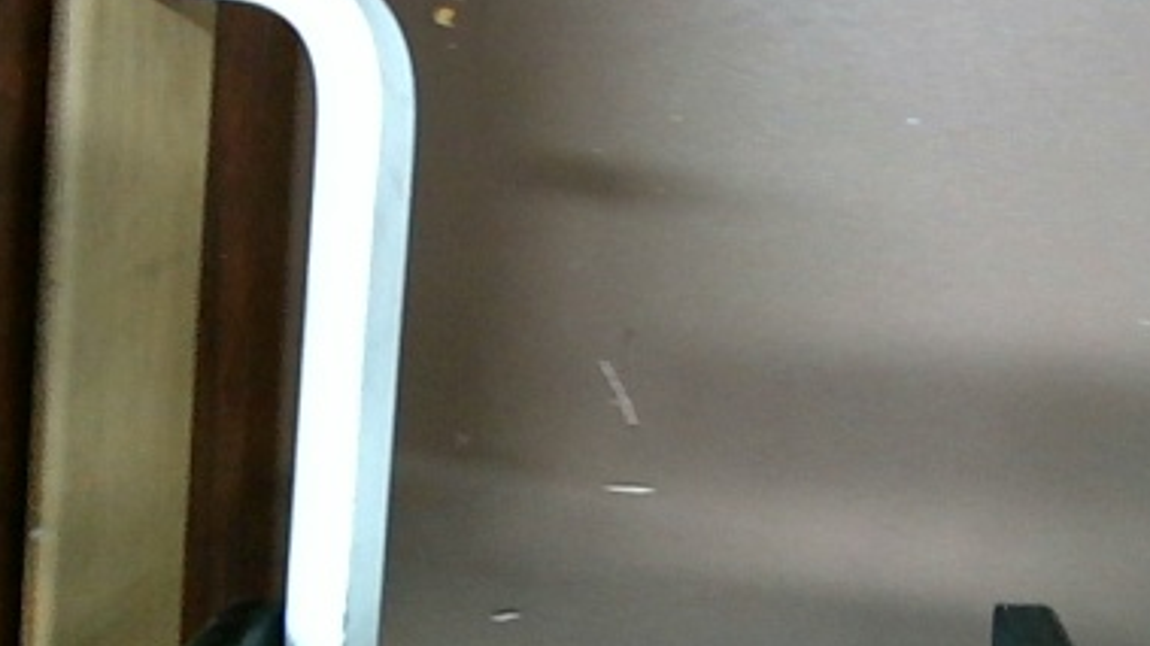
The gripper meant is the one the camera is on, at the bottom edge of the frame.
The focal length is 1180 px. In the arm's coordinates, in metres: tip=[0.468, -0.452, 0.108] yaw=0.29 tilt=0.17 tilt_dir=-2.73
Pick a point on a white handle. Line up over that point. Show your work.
White handle: at (359, 53)
Where the gripper would land: (765, 392)
Offset right in the image ≈ -0.026 m
Offset up in the image ≈ 0.081 m
Image right, in the arm's axes = (cos(yaw), sin(yaw)) = (cos(0.29), sin(0.29)) = (0.958, 0.286)
Image up, in the arm's axes = (-sin(yaw), cos(yaw)) = (-0.286, 0.958)
Move = offset right * image right + offset up * image up = -0.026 * (0.958, 0.286) + 0.081 * (-0.286, 0.958) = (-0.048, 0.070) m
Target = tip + move = (0.468, -0.452) + (-0.048, 0.070) = (0.420, -0.382) m
Length of the move = sqrt((-0.048)^2 + 0.070^2) = 0.085 m
Lined up already (within 0.02 m)? 0.085 >= 0.02, so no
